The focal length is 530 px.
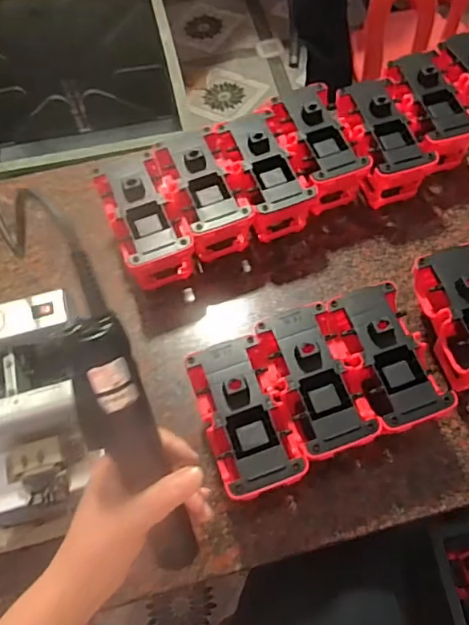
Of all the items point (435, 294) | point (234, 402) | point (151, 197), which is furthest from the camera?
point (151, 197)

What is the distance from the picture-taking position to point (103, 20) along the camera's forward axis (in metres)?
1.125

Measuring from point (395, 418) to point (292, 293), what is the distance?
233mm

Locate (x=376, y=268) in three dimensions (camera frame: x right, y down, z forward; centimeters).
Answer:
(18.5, -5.5, 68.6)

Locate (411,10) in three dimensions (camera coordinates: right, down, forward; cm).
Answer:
(39.2, -65.9, 119.3)

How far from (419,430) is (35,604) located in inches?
16.40

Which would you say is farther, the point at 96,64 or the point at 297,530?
the point at 96,64

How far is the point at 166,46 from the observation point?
936 millimetres

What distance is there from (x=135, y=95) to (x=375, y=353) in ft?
3.210

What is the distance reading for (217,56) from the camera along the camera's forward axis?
2.119m

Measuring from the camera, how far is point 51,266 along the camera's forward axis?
0.723 metres

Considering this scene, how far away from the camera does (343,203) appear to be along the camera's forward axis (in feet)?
2.416

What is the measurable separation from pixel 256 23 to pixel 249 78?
12.59 inches

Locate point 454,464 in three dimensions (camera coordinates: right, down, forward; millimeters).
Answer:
(240, 167, 559)

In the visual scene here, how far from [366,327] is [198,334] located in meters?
0.214

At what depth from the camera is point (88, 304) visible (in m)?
0.698

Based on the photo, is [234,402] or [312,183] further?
[312,183]

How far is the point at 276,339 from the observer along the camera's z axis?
21.38 inches

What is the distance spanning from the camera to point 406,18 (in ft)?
4.001

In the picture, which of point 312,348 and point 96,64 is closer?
point 312,348

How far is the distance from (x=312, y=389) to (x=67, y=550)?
0.270 metres

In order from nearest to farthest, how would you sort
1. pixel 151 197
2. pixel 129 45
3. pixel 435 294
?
1. pixel 435 294
2. pixel 151 197
3. pixel 129 45

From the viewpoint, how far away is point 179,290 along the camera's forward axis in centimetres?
69.1
